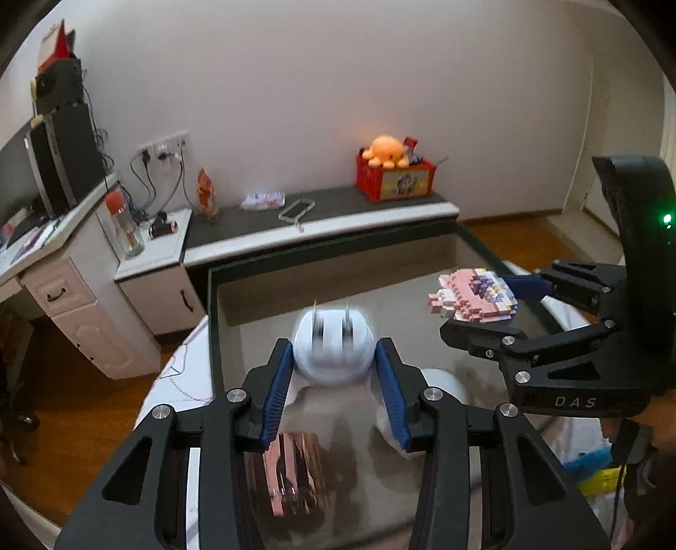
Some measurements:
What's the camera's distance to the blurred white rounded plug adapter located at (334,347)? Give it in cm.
Its depth is about 10.0 cm.

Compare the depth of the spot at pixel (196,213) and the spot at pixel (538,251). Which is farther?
That's the spot at pixel (538,251).

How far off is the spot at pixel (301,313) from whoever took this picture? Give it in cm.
That's 25.6 cm.

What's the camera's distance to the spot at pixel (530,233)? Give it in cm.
Close to 174.6 cm.

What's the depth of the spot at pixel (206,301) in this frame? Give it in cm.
The camera is 95.8 cm from the spot at pixel (206,301).

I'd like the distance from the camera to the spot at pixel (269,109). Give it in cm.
Roughly 88.3 cm.

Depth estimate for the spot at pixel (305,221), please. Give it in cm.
Approximately 97.6 cm.

